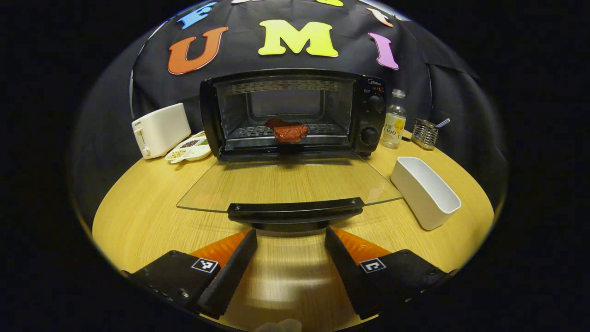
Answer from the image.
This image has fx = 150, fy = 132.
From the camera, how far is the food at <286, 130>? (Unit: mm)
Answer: 261 mm
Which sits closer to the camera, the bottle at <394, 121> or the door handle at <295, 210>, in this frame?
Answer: the door handle
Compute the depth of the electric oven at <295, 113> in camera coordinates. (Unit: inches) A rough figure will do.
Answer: 17 in
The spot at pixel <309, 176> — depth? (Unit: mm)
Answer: 251 mm
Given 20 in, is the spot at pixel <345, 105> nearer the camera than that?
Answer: yes
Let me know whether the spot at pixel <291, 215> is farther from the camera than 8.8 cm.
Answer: yes
